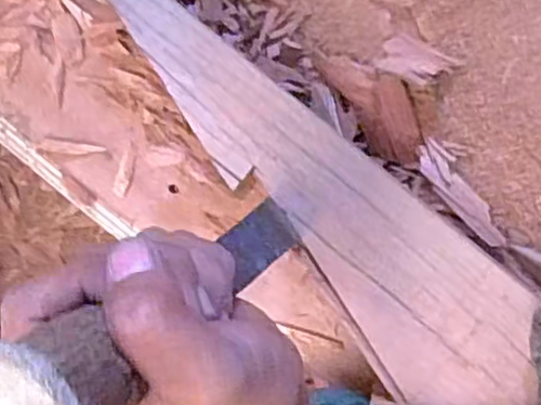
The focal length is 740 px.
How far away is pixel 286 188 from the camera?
0.42 m

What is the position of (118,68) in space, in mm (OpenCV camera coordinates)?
(-101, -89, 501)

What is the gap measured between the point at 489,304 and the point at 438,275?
31 mm

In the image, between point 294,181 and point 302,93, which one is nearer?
point 294,181

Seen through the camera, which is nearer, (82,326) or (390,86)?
(82,326)

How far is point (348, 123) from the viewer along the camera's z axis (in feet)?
1.64

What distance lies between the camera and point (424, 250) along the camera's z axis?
40.2cm

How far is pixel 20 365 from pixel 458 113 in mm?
341

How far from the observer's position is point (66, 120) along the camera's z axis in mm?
521

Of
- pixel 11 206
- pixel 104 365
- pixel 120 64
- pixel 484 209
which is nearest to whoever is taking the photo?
pixel 104 365

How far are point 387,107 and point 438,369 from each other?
0.16m

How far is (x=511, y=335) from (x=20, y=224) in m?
0.90

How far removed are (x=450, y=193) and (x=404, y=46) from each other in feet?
0.32

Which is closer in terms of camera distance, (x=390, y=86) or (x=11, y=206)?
(x=390, y=86)

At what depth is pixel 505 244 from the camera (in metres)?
0.45

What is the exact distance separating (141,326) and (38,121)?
0.36 meters

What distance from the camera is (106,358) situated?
0.21m

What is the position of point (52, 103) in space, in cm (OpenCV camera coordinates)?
(-14.9, -6.8, 52.0)

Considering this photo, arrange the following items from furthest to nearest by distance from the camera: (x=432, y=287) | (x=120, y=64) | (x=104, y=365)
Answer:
(x=120, y=64)
(x=432, y=287)
(x=104, y=365)

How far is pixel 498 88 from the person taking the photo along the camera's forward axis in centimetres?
44.3

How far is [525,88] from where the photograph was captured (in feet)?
1.42

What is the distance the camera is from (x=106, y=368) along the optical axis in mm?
204

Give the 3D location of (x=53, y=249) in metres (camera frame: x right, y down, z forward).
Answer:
(-0.328, 0.071, 1.148)
